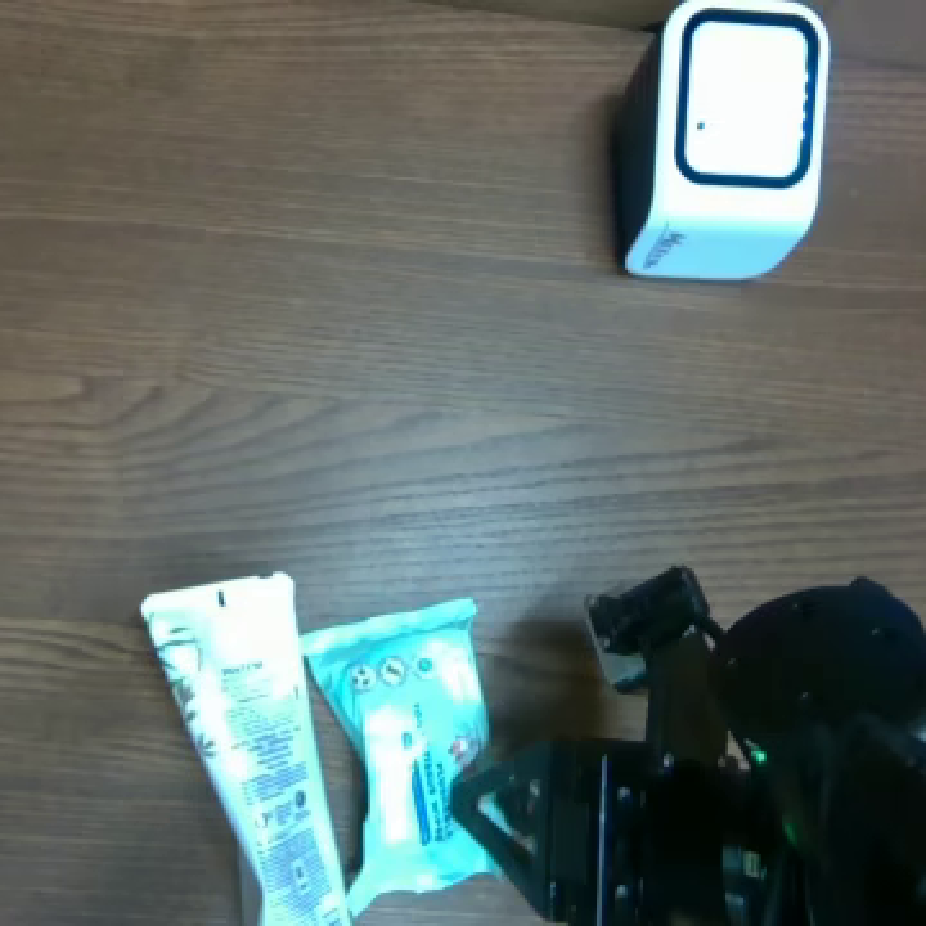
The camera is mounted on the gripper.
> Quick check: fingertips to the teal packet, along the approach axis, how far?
Around 24.0 cm.
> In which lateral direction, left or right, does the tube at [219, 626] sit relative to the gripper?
Left.
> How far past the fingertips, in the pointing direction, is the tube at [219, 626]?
Around 24.0 cm.
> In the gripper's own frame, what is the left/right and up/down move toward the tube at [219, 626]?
Left by 7.1 cm, down by 16.2 cm.
